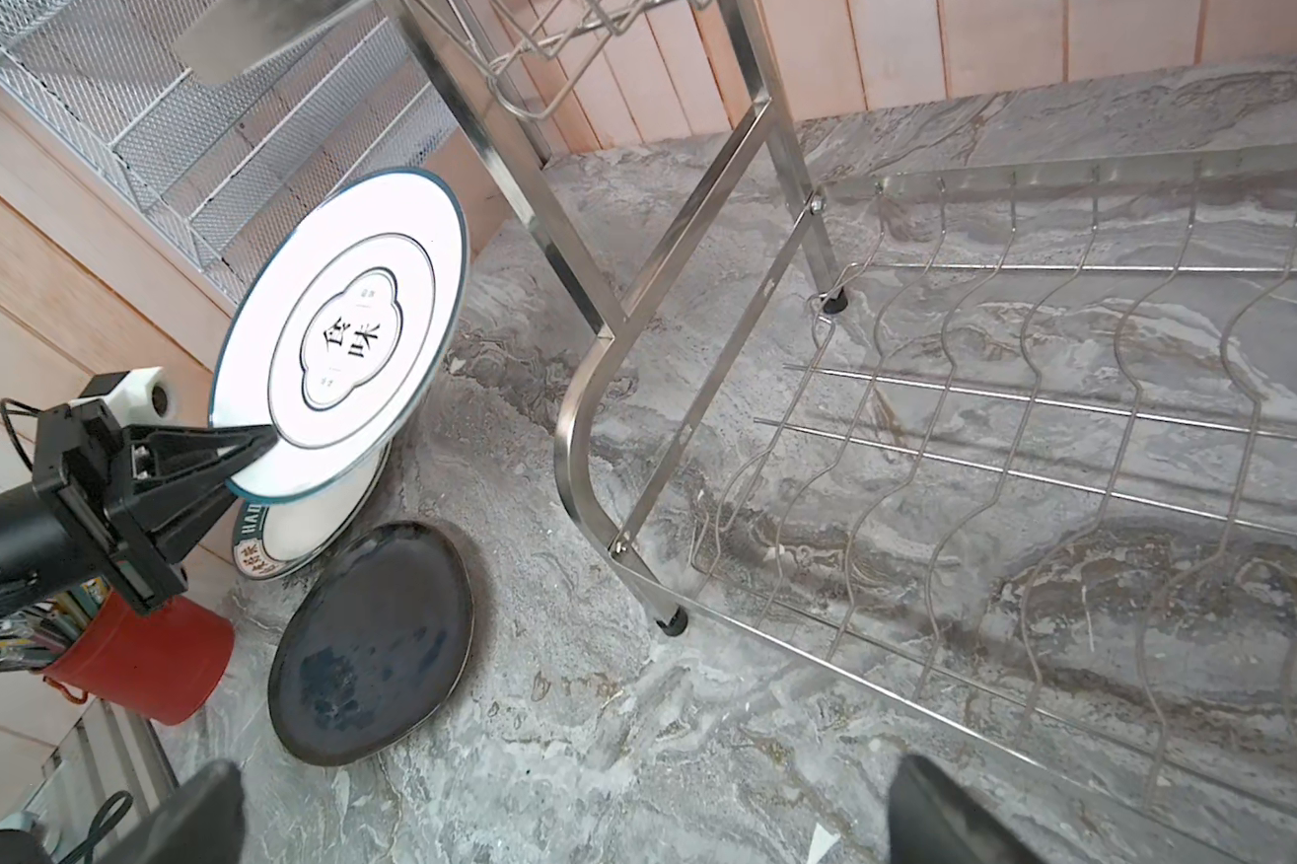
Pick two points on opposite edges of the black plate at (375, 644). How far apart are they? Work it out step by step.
Actual size ≈ 17.3 cm
Edge pixels: (280, 739), (460, 558)
Apparent size = √((460 − 280)² + (739 − 558)²) = 255 px
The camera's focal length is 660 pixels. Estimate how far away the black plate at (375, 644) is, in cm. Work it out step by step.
Distance from the camera = focal length × actual size / apparent size = 660 × 17.3 / 255 = 44.8 cm
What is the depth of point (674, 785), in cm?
32.3
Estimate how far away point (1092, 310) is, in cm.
35.0
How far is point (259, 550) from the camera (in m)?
0.616
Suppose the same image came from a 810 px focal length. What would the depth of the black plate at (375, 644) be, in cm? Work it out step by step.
Distance from the camera = focal length × actual size / apparent size = 810 × 17.3 / 255 = 55.0 cm
